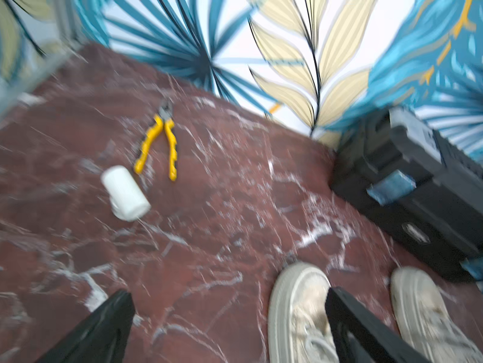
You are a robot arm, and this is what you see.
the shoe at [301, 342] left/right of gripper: Right.
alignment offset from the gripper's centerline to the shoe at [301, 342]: Right by 0.091 meters, then down by 0.198 meters.
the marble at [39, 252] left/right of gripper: Left.
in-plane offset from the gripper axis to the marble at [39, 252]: Left by 0.227 meters, then down by 0.093 meters.
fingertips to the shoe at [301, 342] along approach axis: 0.080 meters.
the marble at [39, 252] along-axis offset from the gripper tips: 0.118 meters.
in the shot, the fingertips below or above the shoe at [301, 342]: Above.
